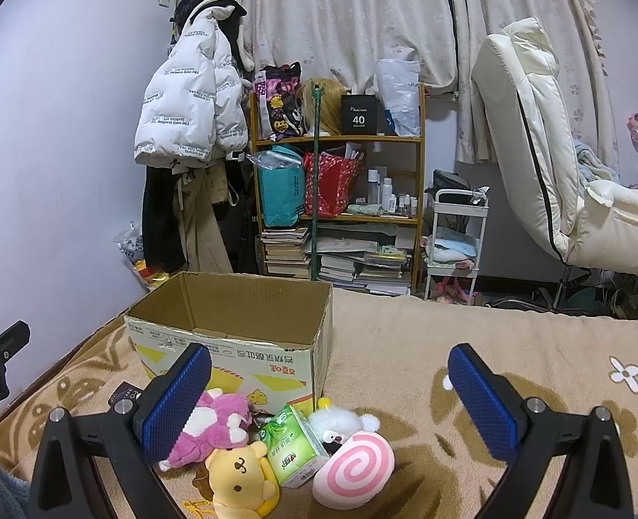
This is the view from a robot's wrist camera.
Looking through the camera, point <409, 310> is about 50.6 cm away.
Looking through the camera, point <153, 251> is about 105.5 cm away.
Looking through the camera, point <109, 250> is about 102.7 cm away.
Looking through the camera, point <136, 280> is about 119.9 cm away.
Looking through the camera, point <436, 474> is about 20.8 cm away.
